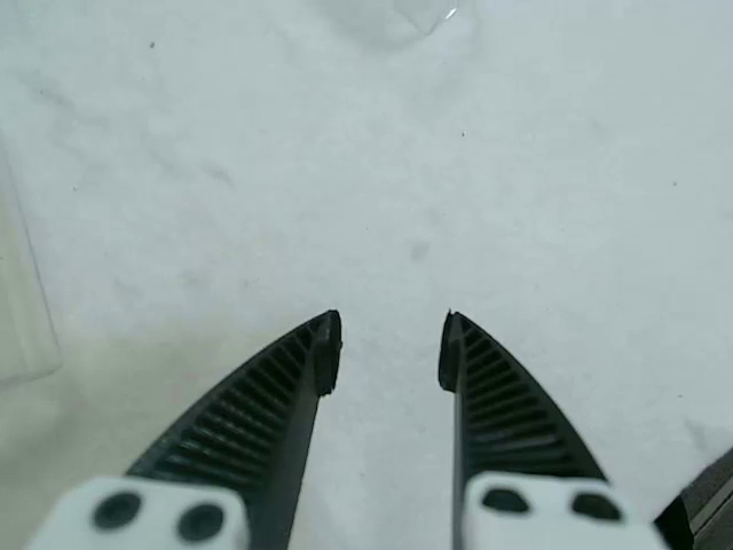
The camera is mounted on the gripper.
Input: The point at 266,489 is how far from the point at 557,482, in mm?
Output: ~46mm
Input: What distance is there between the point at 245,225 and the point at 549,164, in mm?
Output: ~138mm
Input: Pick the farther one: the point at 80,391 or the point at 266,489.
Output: the point at 80,391
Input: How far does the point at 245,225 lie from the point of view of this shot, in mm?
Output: ~210mm
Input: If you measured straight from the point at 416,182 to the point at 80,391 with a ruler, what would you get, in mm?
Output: ~156mm
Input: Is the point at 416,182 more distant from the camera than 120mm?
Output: yep
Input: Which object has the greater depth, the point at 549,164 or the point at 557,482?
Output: the point at 549,164
